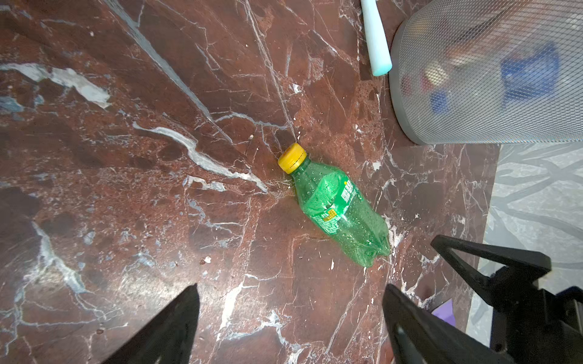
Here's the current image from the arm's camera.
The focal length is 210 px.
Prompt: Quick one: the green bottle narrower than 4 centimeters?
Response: no

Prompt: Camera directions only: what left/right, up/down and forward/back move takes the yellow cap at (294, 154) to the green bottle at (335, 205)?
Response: 4.1 centimeters to the right, 4.8 centimeters down and 0.0 centimeters back

